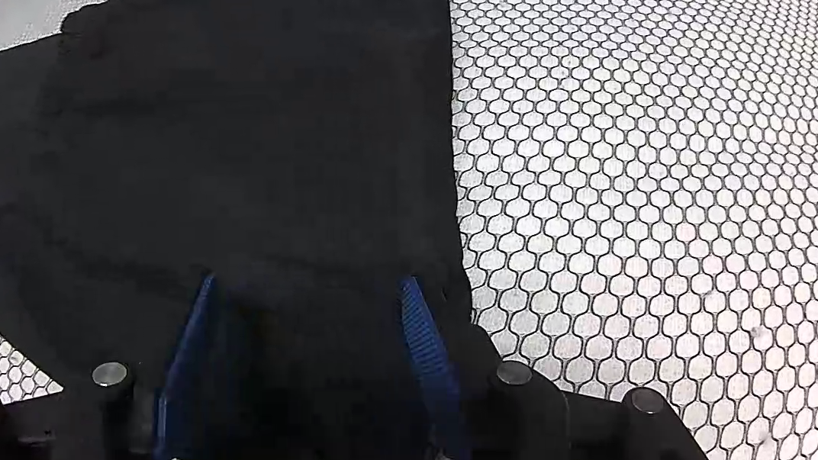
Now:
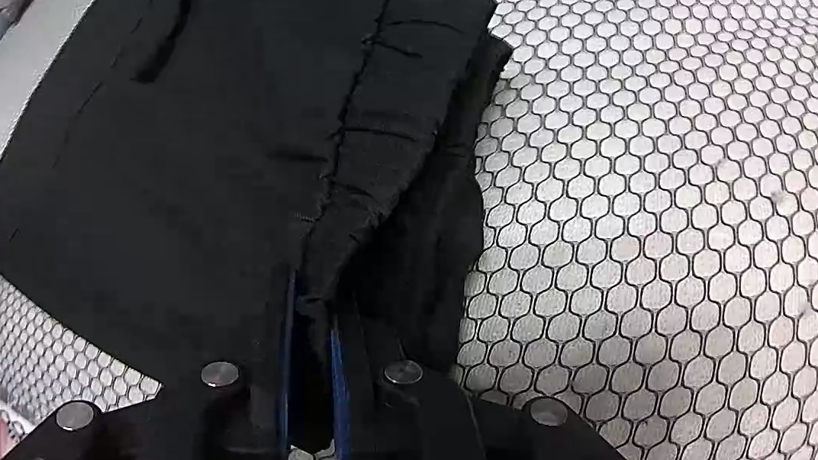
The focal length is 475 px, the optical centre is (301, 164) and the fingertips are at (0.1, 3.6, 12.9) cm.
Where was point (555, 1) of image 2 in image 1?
[555, 84]
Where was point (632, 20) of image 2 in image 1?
[629, 115]
